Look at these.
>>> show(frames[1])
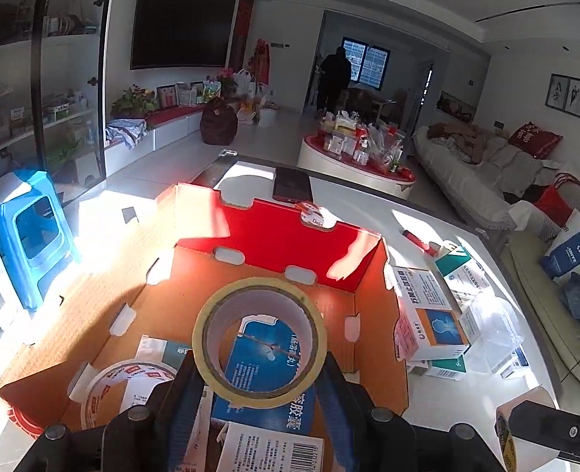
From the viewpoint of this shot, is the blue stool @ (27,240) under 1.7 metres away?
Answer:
Yes.
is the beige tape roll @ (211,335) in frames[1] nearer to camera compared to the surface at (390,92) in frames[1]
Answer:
Yes.
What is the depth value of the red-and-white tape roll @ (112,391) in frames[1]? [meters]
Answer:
0.160
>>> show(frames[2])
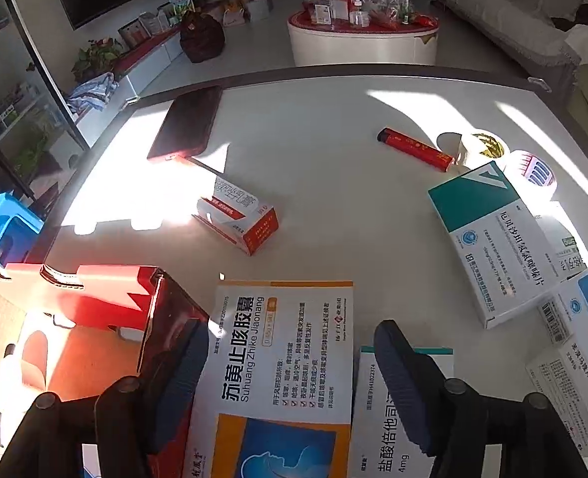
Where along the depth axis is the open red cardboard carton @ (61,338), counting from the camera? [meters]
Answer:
0.199
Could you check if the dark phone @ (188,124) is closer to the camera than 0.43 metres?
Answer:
Yes.
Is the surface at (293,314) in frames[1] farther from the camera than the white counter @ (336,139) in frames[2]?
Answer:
No.
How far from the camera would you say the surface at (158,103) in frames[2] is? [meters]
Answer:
0.429
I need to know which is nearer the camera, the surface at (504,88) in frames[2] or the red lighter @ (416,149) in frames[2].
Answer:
red lighter @ (416,149) in frames[2]
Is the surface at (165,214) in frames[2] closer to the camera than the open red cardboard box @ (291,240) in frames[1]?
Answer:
Yes.
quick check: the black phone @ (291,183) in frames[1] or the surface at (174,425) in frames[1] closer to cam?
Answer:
surface at (174,425) in frames[1]
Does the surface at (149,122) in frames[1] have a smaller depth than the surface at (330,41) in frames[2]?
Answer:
No.
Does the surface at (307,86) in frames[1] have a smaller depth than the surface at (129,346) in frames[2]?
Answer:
No.
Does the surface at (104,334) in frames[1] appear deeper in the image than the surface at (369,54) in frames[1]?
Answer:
No.
